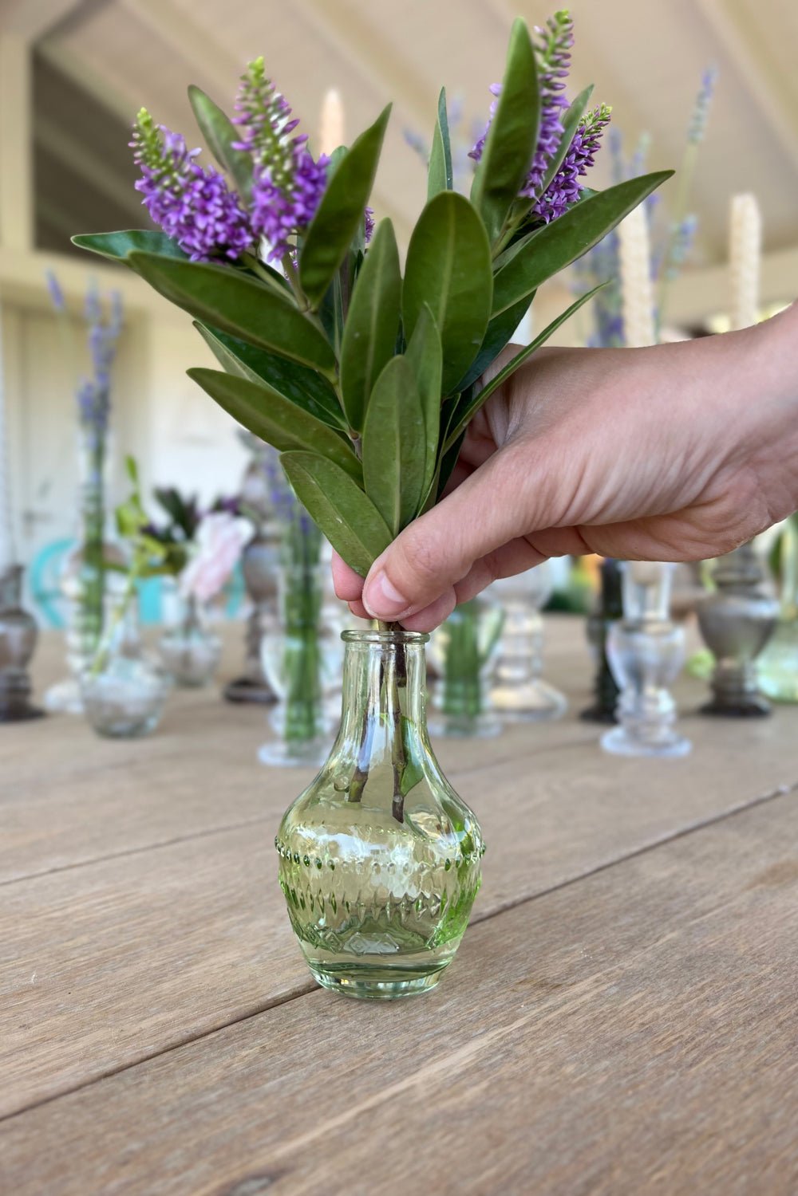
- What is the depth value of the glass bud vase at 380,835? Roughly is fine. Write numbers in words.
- forty-nine centimetres
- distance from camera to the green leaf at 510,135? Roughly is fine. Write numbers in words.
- forty-six centimetres
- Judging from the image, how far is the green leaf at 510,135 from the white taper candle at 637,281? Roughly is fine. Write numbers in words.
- fifty-one centimetres
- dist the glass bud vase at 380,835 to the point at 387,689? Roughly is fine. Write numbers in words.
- five centimetres
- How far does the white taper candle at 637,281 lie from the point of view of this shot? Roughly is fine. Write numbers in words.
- ninety-five centimetres
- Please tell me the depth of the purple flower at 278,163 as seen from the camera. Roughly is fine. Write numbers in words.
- forty-three centimetres
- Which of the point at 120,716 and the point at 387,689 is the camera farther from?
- the point at 120,716
